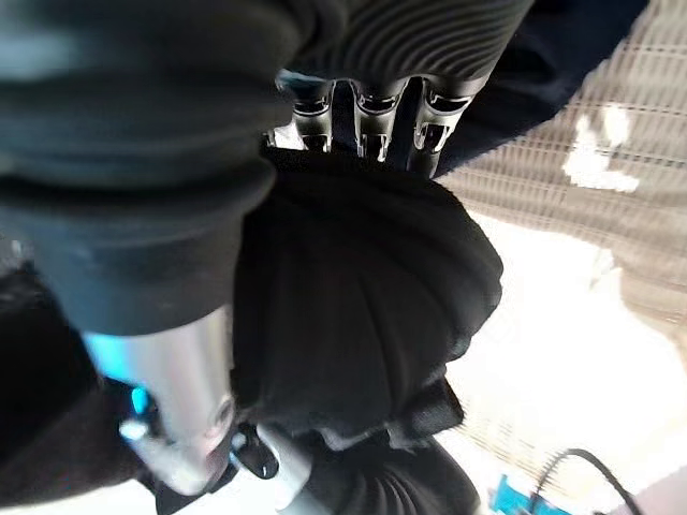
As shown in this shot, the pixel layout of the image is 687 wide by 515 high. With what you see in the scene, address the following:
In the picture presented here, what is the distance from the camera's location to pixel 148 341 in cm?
6.8

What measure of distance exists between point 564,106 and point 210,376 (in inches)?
9.04

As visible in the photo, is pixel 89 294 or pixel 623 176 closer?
pixel 89 294

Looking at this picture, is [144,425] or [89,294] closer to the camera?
[89,294]

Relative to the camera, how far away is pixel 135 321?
2.55 inches

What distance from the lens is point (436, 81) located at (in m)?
0.097

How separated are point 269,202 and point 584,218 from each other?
8.73 inches

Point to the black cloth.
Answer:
[354,290]

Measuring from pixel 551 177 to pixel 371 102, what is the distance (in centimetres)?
15.8

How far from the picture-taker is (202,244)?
6.0 centimetres

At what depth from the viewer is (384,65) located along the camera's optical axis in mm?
76

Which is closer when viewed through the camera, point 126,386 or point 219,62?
point 219,62

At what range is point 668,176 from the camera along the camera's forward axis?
184mm

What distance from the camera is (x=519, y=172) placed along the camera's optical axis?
22.9 cm

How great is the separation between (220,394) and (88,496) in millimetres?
80

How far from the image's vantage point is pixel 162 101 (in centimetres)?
4.4

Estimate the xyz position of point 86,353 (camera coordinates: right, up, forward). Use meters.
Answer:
(-0.068, -0.023, 0.096)

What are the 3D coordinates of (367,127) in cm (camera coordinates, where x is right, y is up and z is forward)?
(1.7, 6.2, 14.4)
